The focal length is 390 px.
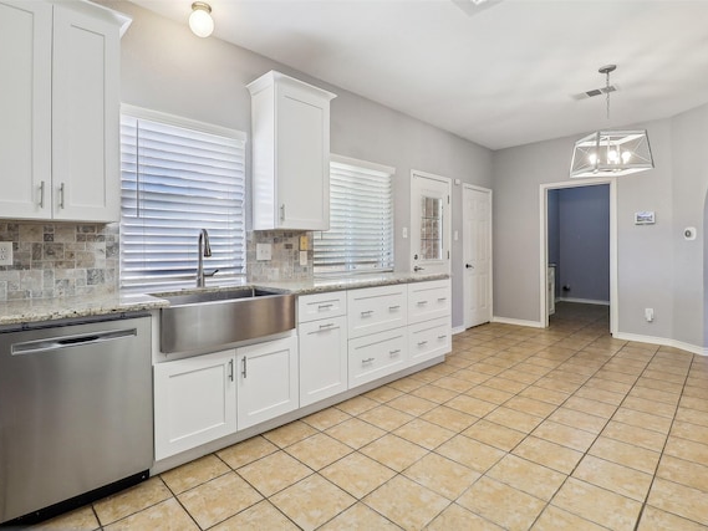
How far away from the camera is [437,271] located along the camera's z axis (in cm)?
488

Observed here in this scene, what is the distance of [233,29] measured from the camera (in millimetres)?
2672

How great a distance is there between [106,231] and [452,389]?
9.10 ft

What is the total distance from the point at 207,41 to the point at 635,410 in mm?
4051

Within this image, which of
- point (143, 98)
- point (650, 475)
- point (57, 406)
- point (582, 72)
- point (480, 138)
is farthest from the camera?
point (480, 138)

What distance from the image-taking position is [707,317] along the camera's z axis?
4256 mm

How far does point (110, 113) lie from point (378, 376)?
99.8 inches

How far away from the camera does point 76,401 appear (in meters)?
1.65

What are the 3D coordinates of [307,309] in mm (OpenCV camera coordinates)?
(-313, 295, 2590)

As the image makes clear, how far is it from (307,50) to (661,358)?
4.59 meters

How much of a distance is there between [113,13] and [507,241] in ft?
17.8

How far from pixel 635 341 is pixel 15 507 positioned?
5886 millimetres

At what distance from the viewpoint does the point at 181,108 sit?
102 inches

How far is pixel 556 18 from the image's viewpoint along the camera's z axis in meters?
2.62

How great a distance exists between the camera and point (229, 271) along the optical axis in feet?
9.48

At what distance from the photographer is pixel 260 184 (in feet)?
9.52

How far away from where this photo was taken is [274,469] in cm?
204

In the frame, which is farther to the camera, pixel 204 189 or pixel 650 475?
pixel 204 189

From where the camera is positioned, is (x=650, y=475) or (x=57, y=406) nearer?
(x=57, y=406)

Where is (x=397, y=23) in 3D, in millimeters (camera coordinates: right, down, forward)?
(295, -1658, 2645)

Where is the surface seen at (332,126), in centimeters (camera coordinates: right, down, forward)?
(-20, -130, 360)

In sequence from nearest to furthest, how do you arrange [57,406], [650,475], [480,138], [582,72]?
[57,406] < [650,475] < [582,72] < [480,138]
